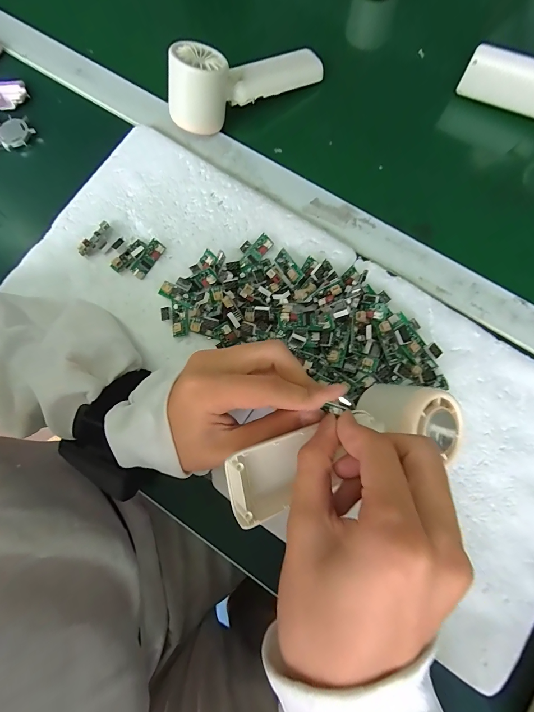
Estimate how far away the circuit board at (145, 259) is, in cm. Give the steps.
Endpoints: (160, 242), (134, 276)
Real span ≈ 4.0 cm
Span in pixels = √((160 - 134)² + (276 - 242)²) = 43 px
Focal length ≈ 310 px
Distance from the camera = focal length × real span / span in pixels = 310 × 4.0 / 43 = 28.8 cm
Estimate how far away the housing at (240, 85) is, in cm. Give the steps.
Endpoints: (168, 70), (322, 80)
Real span ≈ 15.4 cm
Span in pixels = √((322 - 168)² + (80 - 70)²) = 154 px
Distance from the camera = focal length × real span / span in pixels = 310 × 15.4 / 154 = 31.0 cm
